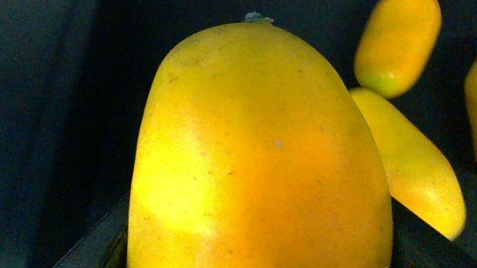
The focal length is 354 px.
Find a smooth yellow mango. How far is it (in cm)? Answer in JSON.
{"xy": [260, 178], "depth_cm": 6.4}
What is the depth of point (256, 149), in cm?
6.5
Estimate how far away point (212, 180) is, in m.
0.064
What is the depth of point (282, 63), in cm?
7.4
